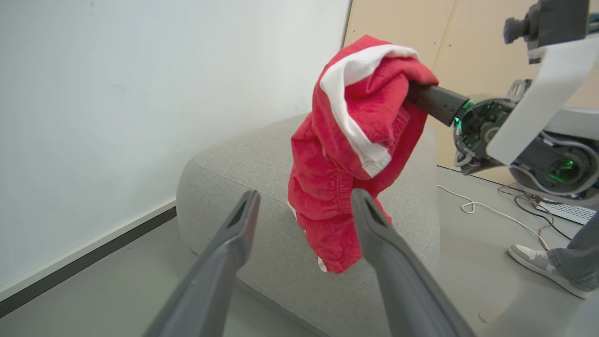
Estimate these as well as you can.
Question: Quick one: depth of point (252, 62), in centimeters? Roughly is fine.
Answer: I'd estimate 86 cm.

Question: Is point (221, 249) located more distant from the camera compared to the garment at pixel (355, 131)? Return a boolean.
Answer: false

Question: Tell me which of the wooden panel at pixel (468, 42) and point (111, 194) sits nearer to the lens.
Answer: Point (111, 194) is closest.

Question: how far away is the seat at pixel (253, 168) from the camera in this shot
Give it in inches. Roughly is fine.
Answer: I'd say 18 in.

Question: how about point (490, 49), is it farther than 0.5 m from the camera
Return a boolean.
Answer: true

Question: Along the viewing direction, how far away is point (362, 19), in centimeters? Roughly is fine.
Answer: Around 138 cm.

